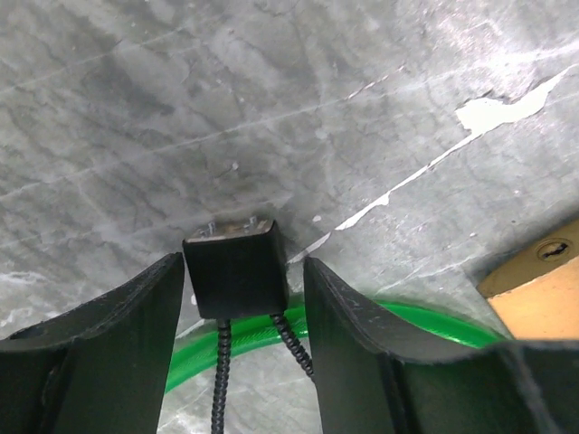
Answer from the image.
How far does pixel (424, 386) lie from the point of view of this shot? Round it. Answer: Approximately 2 in
i need the depth for pixel (340, 371)
Round it. Answer: Approximately 3 in
Tell me how far into the scene pixel (396, 232) sits, measured from the camera. Round it. Answer: Approximately 6 in
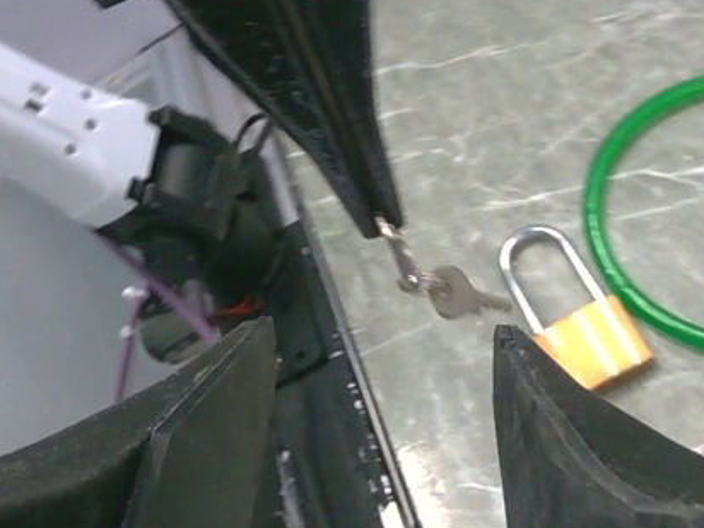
How far does pixel (674, 322) lie from the point of view of this shot? Round it. Answer: Approximately 16 in
i need the depth for pixel (366, 311)
Round it. Answer: Approximately 20 in
Tell me how far into the scene pixel (417, 421) sits, measured from the camera. Round it. Answer: Approximately 18 in
